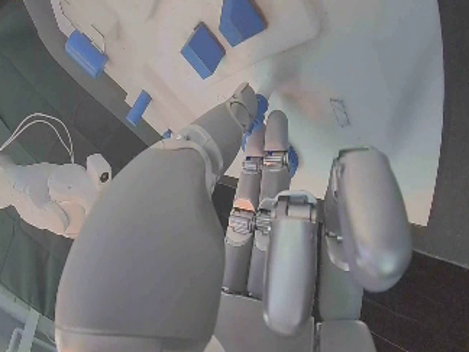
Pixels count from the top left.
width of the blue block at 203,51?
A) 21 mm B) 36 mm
A)

